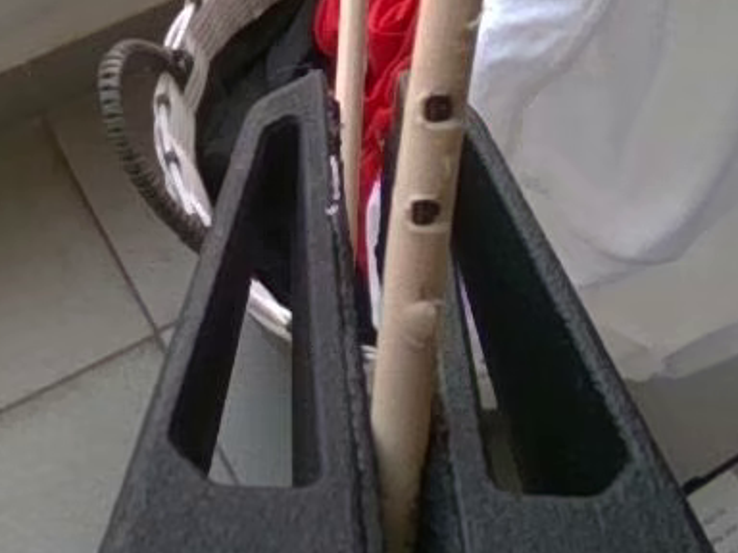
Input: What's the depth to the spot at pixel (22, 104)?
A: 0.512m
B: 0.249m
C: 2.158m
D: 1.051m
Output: D
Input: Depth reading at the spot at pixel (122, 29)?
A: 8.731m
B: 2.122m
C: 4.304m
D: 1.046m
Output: D
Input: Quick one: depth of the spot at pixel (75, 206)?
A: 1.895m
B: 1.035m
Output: B
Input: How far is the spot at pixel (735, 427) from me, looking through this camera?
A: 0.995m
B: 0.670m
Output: A
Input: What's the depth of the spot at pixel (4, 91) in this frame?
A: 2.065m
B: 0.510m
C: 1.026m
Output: C
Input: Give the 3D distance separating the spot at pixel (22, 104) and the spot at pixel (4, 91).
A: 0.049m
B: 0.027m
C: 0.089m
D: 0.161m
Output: B
